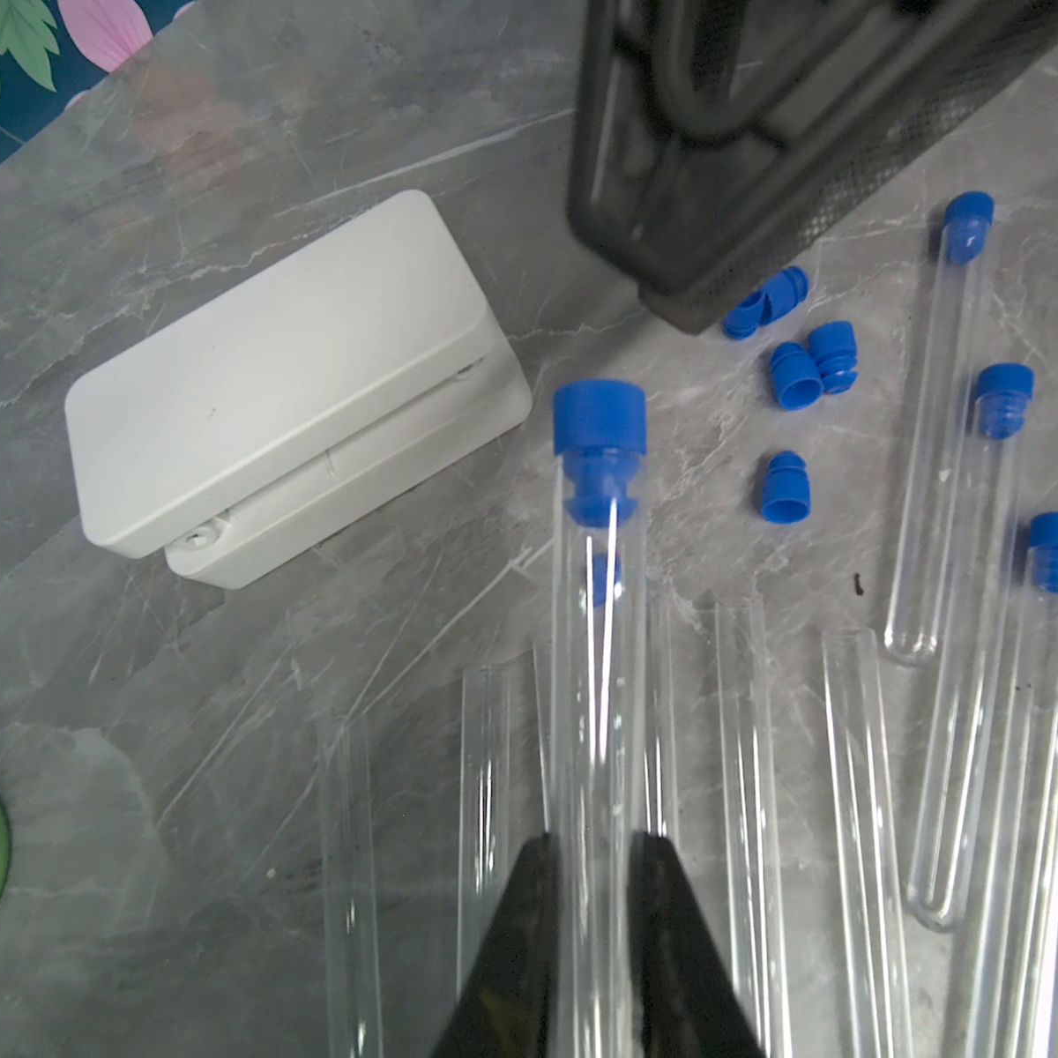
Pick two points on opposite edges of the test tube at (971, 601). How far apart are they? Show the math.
Real span ≈ 16.1 cm
Edges: (930, 926), (1002, 364)
Apparent span = sqrt((1002 - 930)^2 + (926 - 364)^2) = 567 px
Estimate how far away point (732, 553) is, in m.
0.202
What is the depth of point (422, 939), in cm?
18.2
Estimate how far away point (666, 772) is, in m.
0.184
